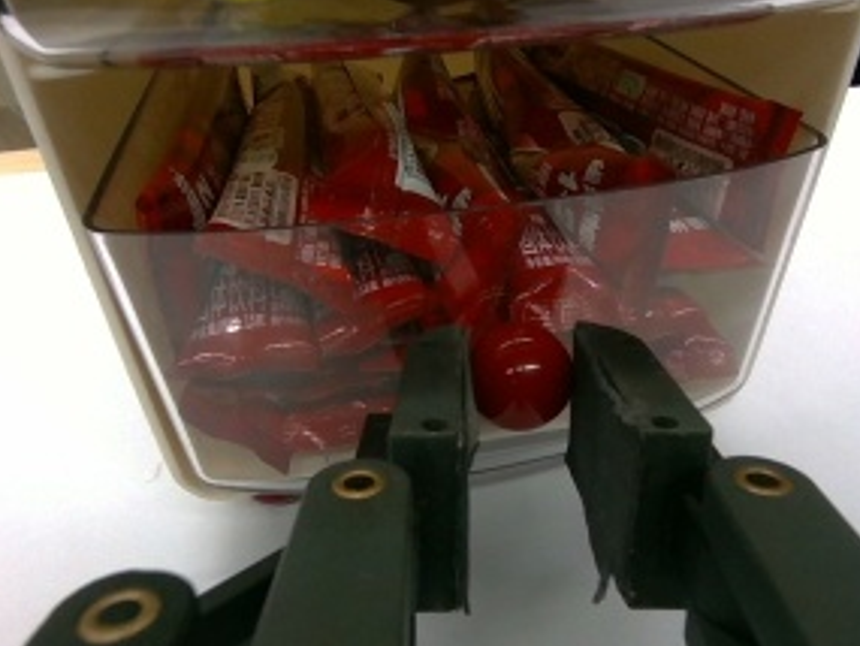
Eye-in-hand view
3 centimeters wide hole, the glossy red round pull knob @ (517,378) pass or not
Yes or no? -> yes
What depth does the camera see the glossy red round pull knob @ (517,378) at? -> approx. 8.8 centimeters
